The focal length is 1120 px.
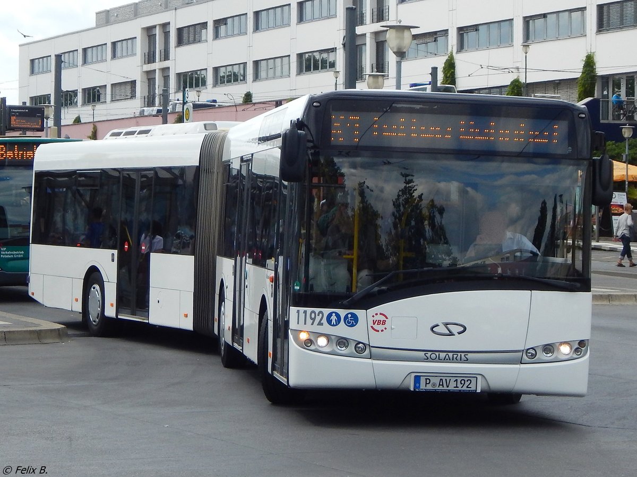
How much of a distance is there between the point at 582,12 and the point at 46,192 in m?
45.4

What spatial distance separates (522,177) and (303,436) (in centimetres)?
273

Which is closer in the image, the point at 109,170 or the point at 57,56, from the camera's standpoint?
the point at 109,170

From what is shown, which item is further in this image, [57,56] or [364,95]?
[57,56]

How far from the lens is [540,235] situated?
29.4 ft

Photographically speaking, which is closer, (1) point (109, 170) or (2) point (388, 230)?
(2) point (388, 230)

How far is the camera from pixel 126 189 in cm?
1530

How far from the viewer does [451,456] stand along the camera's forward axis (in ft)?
25.2

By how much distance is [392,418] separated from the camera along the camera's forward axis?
9414mm

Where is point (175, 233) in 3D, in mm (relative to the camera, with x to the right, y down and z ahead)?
(-1841, -58, 14367)

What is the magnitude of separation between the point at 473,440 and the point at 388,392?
8.73 ft

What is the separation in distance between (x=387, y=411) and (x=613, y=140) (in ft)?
149

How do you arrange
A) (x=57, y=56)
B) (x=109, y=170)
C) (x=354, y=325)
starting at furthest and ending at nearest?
(x=57, y=56), (x=109, y=170), (x=354, y=325)

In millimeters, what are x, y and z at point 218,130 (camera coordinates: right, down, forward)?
(-1344, -1451, 14992)

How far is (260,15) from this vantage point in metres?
77.1

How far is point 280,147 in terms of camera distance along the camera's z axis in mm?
9523

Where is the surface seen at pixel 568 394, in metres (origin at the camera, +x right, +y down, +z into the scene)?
(2.00, 1.25, 8.94)

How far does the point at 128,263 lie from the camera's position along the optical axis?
49.6 feet

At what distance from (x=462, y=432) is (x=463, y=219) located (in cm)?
167

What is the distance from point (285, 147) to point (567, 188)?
7.75 ft

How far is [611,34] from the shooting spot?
56.5 metres

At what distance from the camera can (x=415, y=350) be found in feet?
28.9

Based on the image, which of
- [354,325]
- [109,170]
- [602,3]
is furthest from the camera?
[602,3]
